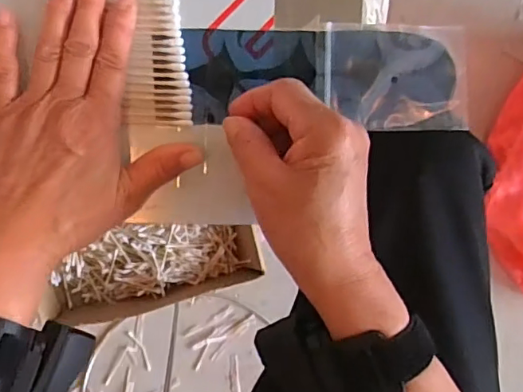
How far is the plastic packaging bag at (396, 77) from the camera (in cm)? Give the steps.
Edges: (324, 77), (465, 77)
Physical size ≈ 9.1 cm
Apparent size = 465 − 324 = 141 px
Focal length ≈ 520 px
Depth = focal length × physical size / apparent size = 520 × 9.1 / 141 = 33.6 cm
